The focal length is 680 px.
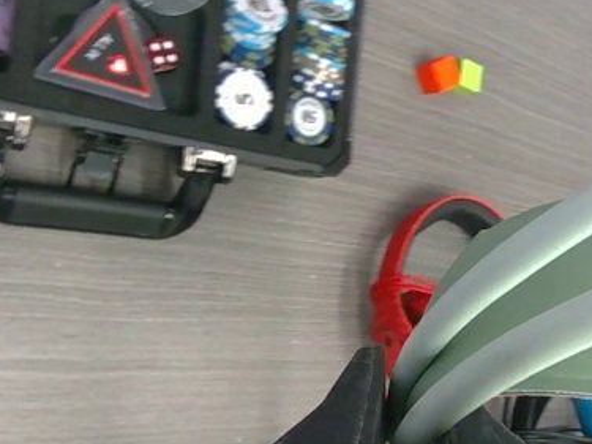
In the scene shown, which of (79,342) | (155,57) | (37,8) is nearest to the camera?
(37,8)

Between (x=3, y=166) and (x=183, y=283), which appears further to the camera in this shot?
(x=183, y=283)

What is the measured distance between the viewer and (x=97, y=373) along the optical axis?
1.526 ft

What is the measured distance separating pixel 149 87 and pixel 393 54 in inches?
9.64

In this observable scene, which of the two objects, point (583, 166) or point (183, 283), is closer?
point (183, 283)

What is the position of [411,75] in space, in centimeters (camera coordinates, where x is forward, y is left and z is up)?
(60.5, -10.4, 12.9)

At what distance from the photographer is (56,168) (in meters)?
0.442

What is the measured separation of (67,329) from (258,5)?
0.239 m

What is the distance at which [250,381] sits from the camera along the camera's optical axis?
0.523 metres

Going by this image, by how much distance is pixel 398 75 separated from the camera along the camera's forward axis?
23.54 inches

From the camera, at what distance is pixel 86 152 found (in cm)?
43.2

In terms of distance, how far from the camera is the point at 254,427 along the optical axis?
1.724 feet

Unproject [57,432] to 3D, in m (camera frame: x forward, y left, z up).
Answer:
(0.453, 0.148, -0.134)

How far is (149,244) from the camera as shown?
1.585 ft

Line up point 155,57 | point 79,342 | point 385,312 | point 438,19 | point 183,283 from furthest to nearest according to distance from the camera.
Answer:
point 438,19
point 385,312
point 183,283
point 79,342
point 155,57

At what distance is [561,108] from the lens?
72.1cm

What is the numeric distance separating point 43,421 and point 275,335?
6.67 inches

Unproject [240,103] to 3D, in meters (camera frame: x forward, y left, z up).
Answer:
(0.462, 0.033, 0.076)

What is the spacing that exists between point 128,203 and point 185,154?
0.047 metres

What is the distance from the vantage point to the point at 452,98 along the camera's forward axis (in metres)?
0.633

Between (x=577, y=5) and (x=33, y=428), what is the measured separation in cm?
66.6

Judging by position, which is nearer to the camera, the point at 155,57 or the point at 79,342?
the point at 155,57

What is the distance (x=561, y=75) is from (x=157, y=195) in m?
0.473
